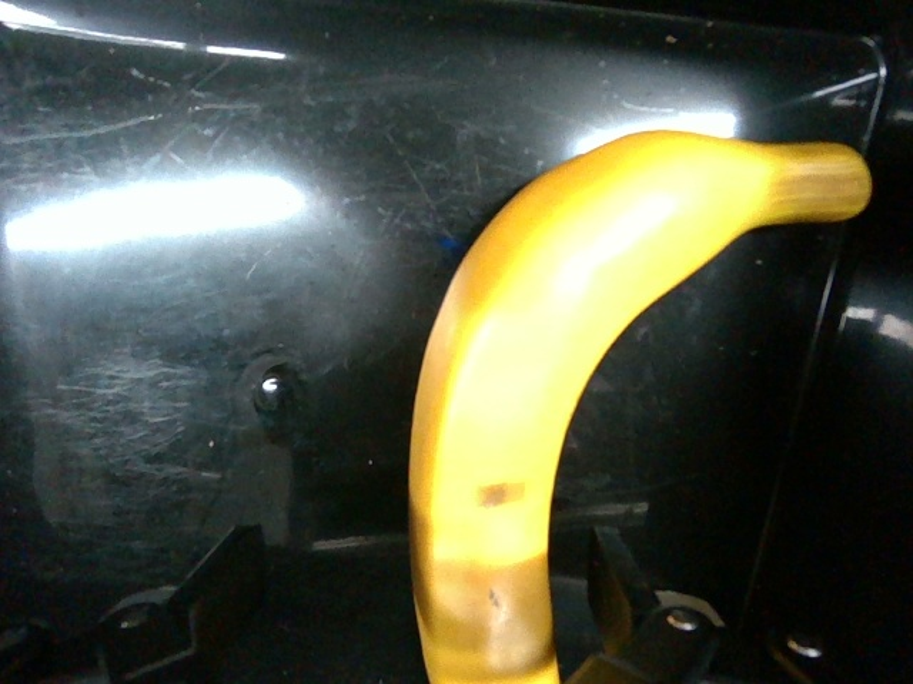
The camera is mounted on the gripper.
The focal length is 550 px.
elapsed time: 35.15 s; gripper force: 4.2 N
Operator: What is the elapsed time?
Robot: 35.15 s
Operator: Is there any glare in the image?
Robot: Yes, bright white reflections
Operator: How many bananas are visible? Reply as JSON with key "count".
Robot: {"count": 1}
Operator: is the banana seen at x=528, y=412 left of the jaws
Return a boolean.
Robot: false
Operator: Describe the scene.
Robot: A curved yellow banana with a few brown marks lies against a shiny, scratched black surface. Bright white lights reflect off the surface, and dark gripper parts show along the bottom edge.
